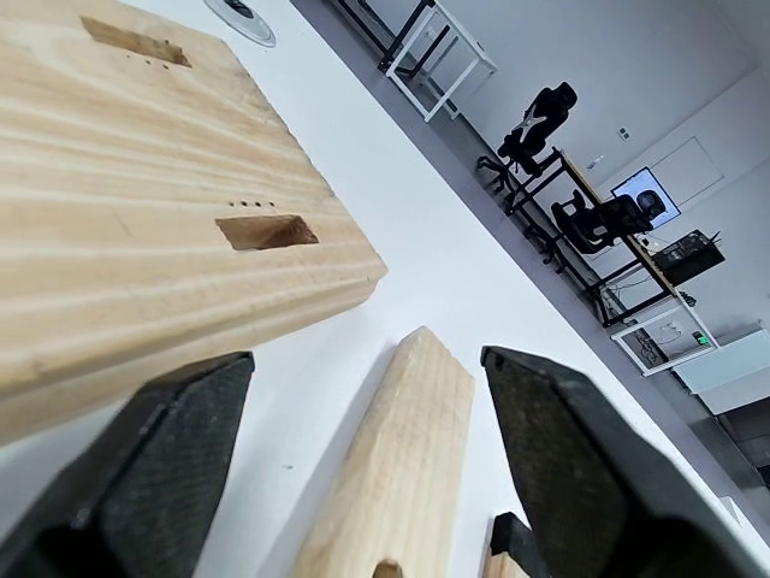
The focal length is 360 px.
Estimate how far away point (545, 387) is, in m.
0.069
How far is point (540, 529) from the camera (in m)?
0.072
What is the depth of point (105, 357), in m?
0.080
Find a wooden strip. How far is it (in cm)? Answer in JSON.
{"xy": [383, 524], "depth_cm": 11.0}
